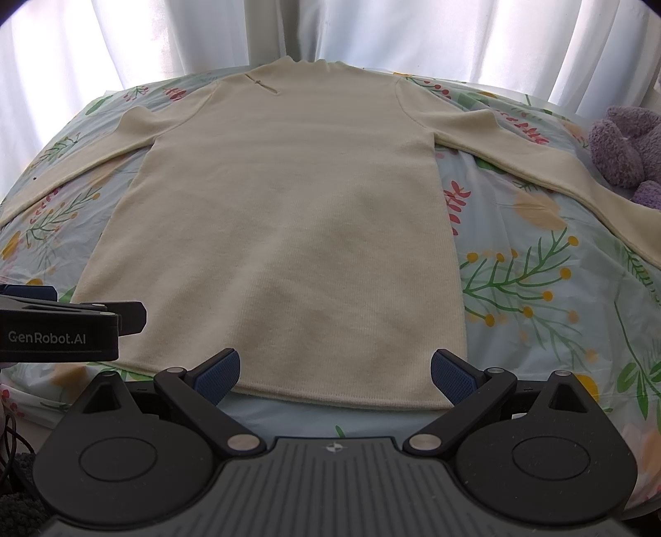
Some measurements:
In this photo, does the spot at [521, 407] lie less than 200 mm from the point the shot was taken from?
Yep.
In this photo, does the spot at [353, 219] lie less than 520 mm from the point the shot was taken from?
Yep.
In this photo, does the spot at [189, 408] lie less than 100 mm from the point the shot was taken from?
Yep.
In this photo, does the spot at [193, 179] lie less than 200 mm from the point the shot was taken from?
Nope.
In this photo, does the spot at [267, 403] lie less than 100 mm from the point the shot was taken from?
Nope.
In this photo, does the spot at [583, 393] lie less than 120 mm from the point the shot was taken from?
Yep.
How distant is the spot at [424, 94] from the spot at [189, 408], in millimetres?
511 mm
